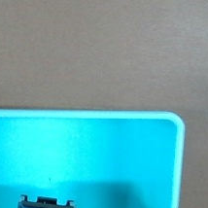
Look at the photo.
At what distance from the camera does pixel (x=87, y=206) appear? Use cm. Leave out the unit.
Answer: 24.2
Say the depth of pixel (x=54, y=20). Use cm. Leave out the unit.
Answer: 22.8
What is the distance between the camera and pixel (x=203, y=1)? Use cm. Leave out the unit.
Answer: 24.0
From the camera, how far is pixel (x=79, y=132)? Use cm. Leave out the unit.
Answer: 23.6
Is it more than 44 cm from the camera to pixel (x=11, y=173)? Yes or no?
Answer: no
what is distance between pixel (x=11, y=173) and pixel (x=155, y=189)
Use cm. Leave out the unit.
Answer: 9.2
